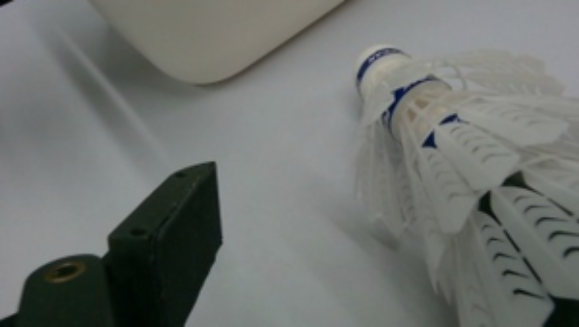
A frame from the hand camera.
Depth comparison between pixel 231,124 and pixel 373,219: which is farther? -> pixel 231,124
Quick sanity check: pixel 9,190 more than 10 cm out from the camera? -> yes
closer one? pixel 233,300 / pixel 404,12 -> pixel 233,300
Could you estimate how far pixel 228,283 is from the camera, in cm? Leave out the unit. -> 13.4
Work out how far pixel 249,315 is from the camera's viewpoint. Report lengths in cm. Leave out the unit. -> 12.4
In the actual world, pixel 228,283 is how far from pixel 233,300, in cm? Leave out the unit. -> 0.7
